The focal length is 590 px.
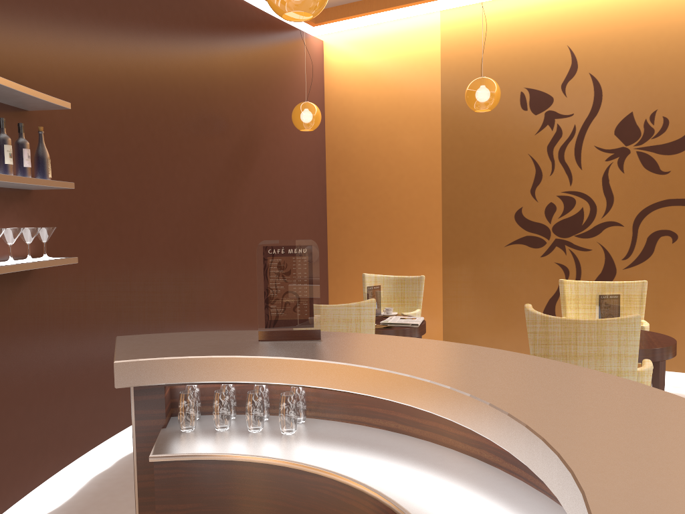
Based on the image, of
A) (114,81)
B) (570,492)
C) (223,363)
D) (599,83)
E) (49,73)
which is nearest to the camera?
(570,492)

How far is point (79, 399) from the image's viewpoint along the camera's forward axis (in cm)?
381

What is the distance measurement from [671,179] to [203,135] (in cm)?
434

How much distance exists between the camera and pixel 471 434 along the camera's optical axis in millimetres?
1912

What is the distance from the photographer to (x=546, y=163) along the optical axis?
608 centimetres

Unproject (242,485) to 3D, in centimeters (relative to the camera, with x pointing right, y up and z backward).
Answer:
(-33, -76, -199)

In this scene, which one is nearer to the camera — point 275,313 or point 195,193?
point 275,313

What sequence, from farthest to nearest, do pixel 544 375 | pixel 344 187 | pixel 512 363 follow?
pixel 344 187 → pixel 512 363 → pixel 544 375

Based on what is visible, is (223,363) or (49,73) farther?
(49,73)

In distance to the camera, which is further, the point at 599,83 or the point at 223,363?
the point at 599,83

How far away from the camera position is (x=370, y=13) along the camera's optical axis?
21.4ft

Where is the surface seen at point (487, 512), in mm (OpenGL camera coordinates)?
(379, -668, -1553)

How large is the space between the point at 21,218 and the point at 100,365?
124 cm

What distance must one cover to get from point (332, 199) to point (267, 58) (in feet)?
6.18

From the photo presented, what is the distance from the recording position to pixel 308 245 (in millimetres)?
2439

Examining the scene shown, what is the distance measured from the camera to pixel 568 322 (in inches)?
138

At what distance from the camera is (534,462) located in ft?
4.44

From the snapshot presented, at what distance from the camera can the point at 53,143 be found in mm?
3583

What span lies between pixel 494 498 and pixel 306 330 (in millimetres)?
1065

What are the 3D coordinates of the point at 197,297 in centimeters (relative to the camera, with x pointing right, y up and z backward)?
(-129, -36, -526)

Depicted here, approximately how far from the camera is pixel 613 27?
5.70m

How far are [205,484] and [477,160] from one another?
203 inches

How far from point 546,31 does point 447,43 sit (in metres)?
1.05
